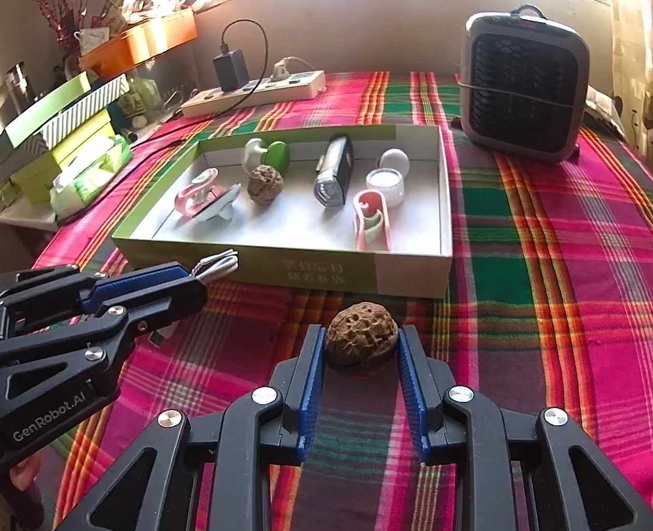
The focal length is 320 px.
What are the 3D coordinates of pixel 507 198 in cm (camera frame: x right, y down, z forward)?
(13.9, -5.1, 21.2)

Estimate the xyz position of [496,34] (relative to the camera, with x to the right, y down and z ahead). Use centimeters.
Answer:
(13.2, -18.5, 17.7)

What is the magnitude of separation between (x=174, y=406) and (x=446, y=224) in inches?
7.23

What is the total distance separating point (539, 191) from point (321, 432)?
23.7 cm

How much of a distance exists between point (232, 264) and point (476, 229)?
0.512 feet

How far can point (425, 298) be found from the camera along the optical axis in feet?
0.556

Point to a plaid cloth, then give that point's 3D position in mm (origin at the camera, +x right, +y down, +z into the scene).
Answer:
(593,269), at (174, 5, 154)

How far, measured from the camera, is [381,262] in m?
0.154

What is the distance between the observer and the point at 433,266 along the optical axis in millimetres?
149

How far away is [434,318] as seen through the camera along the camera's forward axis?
161mm

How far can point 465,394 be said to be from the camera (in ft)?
0.247

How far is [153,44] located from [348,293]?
61.0 centimetres

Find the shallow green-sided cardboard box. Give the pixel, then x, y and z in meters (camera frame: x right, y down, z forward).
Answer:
(308, 265), at (-0.010, 0.000, 0.170)

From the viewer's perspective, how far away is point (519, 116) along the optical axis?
8.41 inches

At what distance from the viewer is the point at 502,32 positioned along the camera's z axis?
0.570ft

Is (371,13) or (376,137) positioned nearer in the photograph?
(376,137)

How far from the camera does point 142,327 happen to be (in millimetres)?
115

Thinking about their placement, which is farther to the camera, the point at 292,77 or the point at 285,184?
the point at 292,77

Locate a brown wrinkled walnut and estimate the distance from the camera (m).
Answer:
(359,340), 0.106 m

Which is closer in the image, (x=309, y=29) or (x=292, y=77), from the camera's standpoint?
(x=292, y=77)
